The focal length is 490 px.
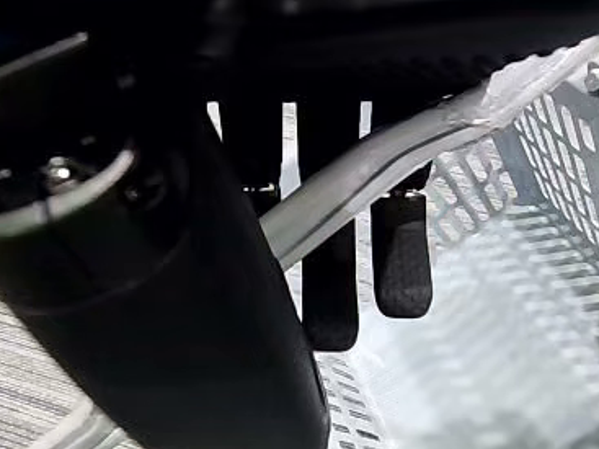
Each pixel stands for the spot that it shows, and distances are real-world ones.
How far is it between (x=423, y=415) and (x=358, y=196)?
33.7 centimetres

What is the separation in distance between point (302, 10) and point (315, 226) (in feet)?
0.166

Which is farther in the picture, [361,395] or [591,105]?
[361,395]

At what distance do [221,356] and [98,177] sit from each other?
3.2cm

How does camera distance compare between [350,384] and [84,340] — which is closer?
[84,340]

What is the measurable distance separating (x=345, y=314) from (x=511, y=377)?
1.002 ft

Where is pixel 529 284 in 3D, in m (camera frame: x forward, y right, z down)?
(0.390, 0.181, 0.048)

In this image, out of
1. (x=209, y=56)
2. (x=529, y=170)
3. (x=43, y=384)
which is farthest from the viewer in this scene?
(x=43, y=384)

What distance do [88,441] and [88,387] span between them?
10.6cm

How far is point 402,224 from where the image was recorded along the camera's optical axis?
12.9 centimetres

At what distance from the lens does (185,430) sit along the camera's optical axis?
77 millimetres

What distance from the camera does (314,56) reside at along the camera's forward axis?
0.059 m

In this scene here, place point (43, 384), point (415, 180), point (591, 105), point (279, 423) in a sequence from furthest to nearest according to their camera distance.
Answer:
point (43, 384) > point (591, 105) > point (415, 180) > point (279, 423)

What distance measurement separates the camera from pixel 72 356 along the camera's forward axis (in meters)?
0.063

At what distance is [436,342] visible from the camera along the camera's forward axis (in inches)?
16.38

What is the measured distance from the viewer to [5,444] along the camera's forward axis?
582 mm

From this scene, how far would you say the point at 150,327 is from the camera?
0.062m

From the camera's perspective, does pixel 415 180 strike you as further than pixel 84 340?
Yes

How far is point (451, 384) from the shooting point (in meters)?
0.392

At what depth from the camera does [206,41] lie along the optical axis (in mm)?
55

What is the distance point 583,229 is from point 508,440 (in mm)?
160

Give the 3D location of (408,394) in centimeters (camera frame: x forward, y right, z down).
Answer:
(40.1, 9.0, 14.0)

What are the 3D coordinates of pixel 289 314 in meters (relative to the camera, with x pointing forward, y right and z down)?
(0.080, -0.002, 0.015)
